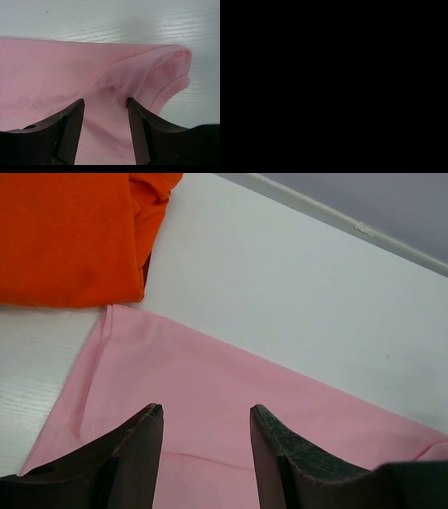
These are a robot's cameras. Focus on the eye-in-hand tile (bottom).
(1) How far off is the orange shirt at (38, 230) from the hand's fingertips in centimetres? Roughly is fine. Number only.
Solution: 25
